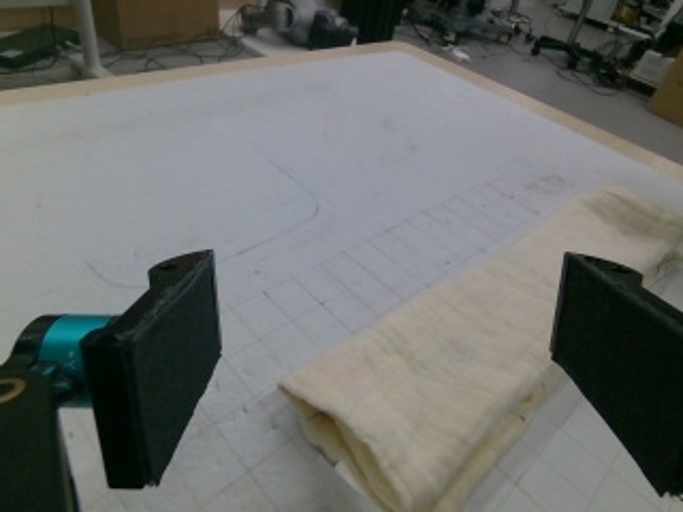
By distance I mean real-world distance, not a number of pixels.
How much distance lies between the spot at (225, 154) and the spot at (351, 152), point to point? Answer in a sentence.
The vector from the spot at (225, 154) to the spot at (351, 152) has a length of 99 millimetres.
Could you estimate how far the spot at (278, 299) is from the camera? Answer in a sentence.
In camera coordinates, the spot at (278, 299) has a depth of 239 millimetres.
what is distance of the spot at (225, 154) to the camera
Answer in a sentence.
The spot at (225, 154) is at a depth of 337 millimetres.
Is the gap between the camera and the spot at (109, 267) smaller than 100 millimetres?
no
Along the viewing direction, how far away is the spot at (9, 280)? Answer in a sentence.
Measured from the camera, the spot at (9, 280) is 219 millimetres away.
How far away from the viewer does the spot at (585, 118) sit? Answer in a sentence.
The camera is separated from the spot at (585, 118) by 2427 millimetres.
